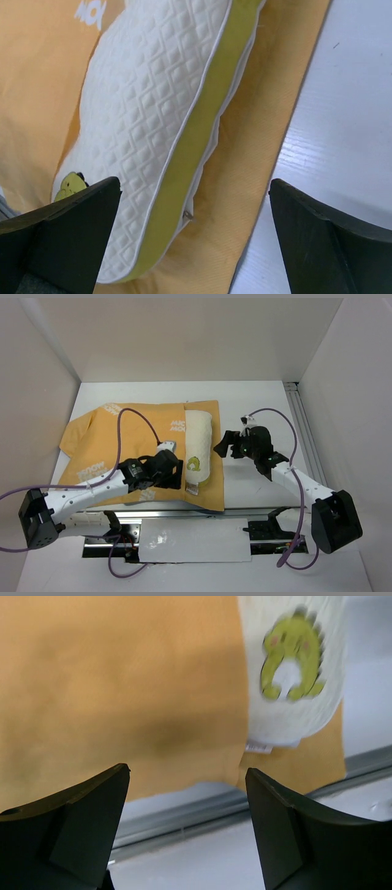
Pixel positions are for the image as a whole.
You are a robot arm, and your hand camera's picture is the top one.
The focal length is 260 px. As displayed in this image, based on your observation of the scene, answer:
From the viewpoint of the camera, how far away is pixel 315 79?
0.228 metres

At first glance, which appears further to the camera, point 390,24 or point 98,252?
point 390,24

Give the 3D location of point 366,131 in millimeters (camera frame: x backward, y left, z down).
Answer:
(-203, -137, -12)

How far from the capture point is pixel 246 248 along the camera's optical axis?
0.809 ft

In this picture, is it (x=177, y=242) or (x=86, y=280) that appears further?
(x=177, y=242)

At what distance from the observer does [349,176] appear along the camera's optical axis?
20.7 cm

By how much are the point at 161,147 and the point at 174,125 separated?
0.77 inches

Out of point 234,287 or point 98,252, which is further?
point 234,287

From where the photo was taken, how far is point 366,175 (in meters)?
0.200

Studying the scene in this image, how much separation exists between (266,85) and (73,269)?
22.0 cm

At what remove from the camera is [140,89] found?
201 mm

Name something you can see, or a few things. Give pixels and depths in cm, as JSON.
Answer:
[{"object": "pillowcase", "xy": [141, 119], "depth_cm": 20.2}]

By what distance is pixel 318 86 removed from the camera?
0.744 feet

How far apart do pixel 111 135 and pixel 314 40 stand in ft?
0.641

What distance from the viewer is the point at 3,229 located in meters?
0.075

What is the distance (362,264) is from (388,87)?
0.192m

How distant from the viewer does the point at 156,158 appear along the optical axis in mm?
208

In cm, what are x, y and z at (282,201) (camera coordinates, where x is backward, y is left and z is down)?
(-12.5, -4.2, 2.7)
